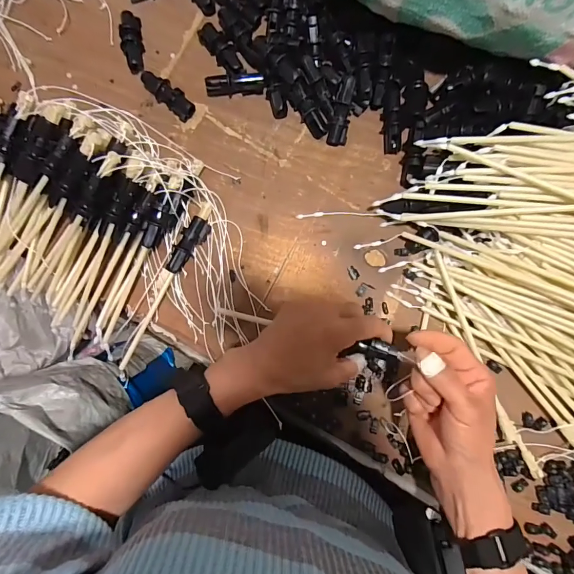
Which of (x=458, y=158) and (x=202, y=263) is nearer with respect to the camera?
(x=458, y=158)

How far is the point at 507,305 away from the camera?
406 millimetres

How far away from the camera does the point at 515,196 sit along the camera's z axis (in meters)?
0.38

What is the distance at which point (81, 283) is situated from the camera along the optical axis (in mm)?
410

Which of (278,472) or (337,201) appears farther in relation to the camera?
(337,201)

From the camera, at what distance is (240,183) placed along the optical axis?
44.4 cm

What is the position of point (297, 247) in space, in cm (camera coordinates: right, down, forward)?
(1.2, -4.5, 43.5)

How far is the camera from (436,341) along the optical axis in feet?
1.04

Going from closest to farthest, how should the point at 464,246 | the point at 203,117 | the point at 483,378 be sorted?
the point at 483,378
the point at 464,246
the point at 203,117

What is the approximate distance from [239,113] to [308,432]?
368mm

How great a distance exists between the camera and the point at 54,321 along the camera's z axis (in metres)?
0.41

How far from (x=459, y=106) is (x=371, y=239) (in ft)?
0.56

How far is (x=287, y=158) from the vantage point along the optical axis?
0.45m

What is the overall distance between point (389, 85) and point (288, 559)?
449 mm

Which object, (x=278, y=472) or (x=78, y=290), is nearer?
(x=278, y=472)

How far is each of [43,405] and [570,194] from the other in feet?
2.36

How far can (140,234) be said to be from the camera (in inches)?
16.21

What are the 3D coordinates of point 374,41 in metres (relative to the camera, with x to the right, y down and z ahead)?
(0.093, -0.264, 0.421)

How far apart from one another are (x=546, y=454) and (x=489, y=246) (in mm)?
223

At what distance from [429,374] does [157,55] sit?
0.46m

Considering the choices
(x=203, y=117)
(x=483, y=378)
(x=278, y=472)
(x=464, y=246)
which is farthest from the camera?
(x=203, y=117)

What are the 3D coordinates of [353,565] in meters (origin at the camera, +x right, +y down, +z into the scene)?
(0.042, 0.175, 0.240)

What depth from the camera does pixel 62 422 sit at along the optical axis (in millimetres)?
578
